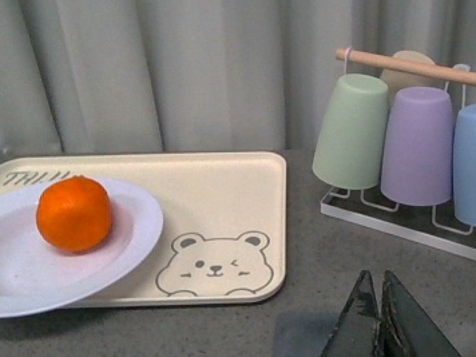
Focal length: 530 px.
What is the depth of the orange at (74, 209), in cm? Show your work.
True size ≈ 7.7 cm
Opposite edges: (74, 177), (74, 252)
Size in the image = 252 - 177 = 75 px
Depth = focal length * true size / size in the image = 530 * 7.7 / 75 = 54.4 cm
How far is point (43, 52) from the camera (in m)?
0.702
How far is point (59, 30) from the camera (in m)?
0.679
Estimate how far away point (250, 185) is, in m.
0.685
